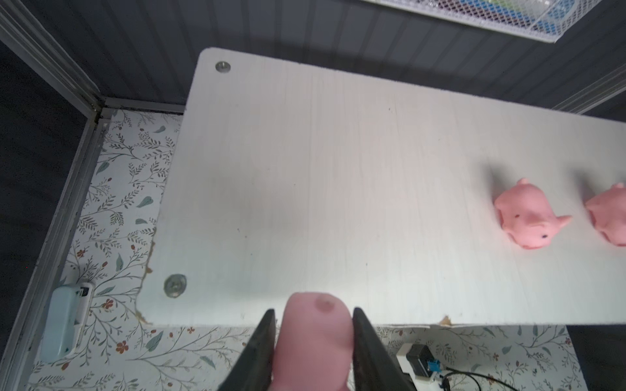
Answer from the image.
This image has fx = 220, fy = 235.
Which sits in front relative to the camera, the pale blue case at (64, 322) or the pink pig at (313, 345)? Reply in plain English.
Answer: Of the pale blue case at (64, 322) and the pink pig at (313, 345), the one in front from the camera's view is the pink pig.
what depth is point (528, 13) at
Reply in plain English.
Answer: Measured from the camera, point (528, 13) is 27.3 centimetres away.
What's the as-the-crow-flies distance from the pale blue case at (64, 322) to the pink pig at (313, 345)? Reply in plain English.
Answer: Between the pale blue case at (64, 322) and the pink pig at (313, 345), the distance is 49.2 centimetres.
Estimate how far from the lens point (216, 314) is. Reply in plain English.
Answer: The camera is separated from point (216, 314) by 12.6 centimetres.
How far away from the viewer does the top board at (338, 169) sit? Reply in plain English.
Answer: From where the picture was taken, the top board at (338, 169) is about 17.1 centimetres away.
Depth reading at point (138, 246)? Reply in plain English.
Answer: Point (138, 246) has a depth from the camera of 43.4 centimetres.
